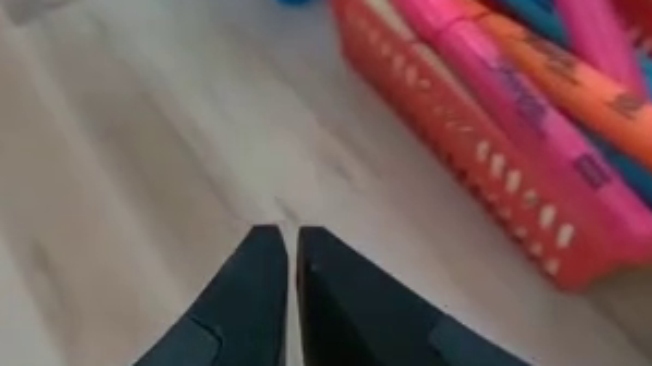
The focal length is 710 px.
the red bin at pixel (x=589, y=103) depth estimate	249 millimetres
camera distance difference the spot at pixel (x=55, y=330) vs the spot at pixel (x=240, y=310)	157 millimetres
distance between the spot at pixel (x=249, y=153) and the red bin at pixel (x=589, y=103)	120 millimetres
